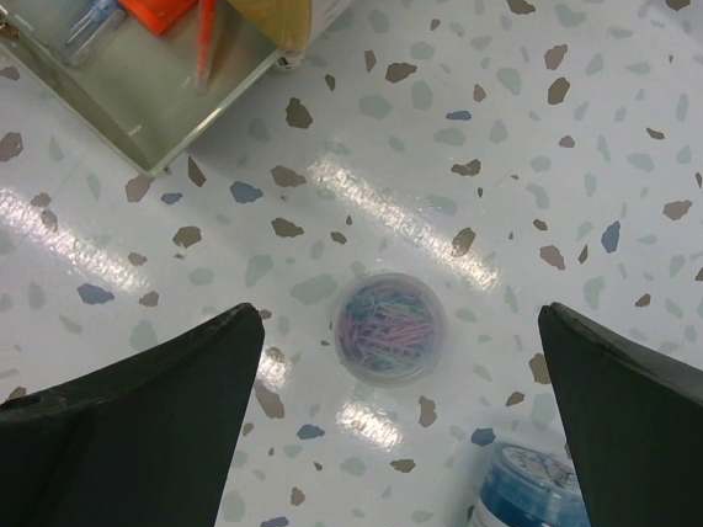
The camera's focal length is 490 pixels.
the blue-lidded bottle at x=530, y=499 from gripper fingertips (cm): 16.9
